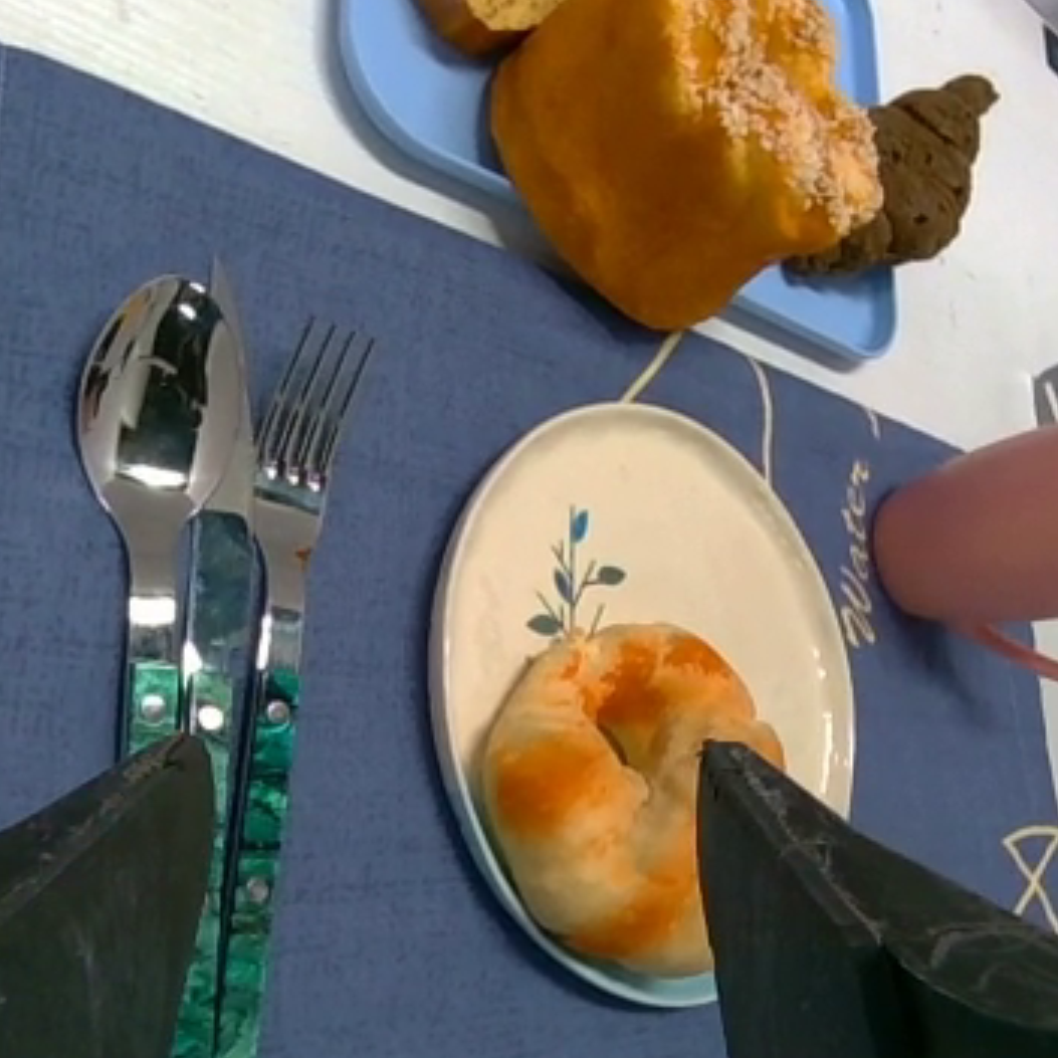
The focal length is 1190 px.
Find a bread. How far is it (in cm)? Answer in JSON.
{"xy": [592, 749], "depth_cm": 34.6}
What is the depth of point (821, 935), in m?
0.093
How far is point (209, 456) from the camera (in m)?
0.303
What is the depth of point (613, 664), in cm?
37.3
